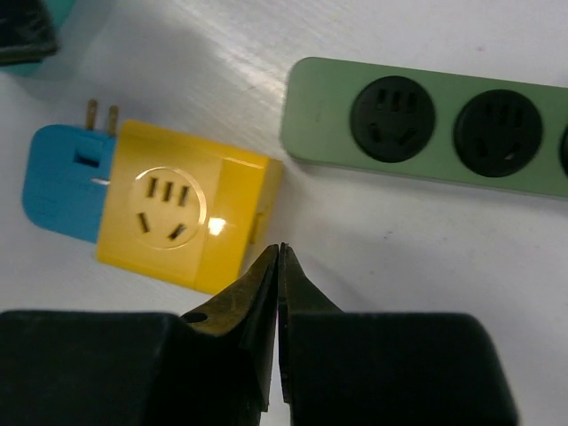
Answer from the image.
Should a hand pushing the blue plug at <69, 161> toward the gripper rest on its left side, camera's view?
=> yes
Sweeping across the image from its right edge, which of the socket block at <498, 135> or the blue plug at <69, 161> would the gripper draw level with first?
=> the socket block
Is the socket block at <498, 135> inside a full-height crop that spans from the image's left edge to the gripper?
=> no
